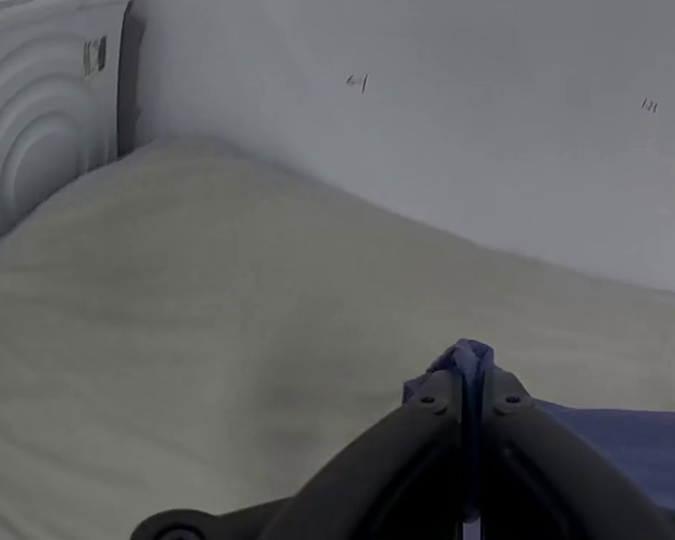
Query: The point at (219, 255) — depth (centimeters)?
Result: 74 centimeters.
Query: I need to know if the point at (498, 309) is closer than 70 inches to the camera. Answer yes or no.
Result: Yes.
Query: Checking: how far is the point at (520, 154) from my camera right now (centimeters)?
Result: 84 centimeters.
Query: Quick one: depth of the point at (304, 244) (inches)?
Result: 32 inches.
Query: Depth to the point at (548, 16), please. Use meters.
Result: 0.65 meters.
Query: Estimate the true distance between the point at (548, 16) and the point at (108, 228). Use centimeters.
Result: 95 centimeters.
